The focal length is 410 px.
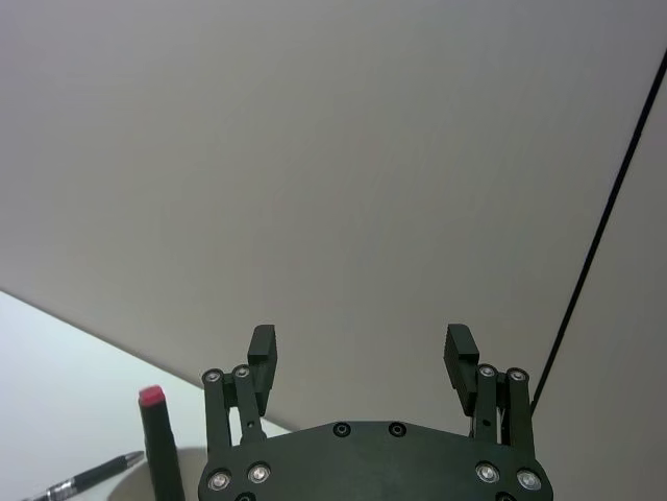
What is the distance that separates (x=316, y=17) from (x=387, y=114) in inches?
3.50

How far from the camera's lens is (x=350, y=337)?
14.43 inches

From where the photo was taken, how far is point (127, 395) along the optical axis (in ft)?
1.431

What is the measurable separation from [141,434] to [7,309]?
30.9cm

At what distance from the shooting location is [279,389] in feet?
1.379

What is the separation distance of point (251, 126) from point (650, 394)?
35.9 centimetres

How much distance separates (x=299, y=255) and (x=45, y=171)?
340 millimetres

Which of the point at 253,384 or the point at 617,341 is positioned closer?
the point at 253,384

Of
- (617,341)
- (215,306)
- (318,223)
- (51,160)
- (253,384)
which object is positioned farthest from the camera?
(51,160)

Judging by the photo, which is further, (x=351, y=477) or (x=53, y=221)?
(x=53, y=221)

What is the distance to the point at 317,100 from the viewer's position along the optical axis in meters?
0.318

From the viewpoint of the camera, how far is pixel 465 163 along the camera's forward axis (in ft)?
0.940

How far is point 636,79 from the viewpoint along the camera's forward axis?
0.234 meters

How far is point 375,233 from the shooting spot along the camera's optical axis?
12.95 inches

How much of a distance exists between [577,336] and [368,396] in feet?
0.598

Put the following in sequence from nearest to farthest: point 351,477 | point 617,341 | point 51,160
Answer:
point 351,477 → point 617,341 → point 51,160

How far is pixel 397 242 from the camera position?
1.062 feet

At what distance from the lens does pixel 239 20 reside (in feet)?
1.065

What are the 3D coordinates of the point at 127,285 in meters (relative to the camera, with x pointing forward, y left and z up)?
(0.472, 0.241, -0.040)

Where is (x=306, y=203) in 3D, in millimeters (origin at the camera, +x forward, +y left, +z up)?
(347, 24, 40)

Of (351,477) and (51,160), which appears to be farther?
(51,160)

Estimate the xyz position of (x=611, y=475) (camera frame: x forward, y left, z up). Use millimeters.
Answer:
(306, -208, -169)

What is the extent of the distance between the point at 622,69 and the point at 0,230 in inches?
27.26
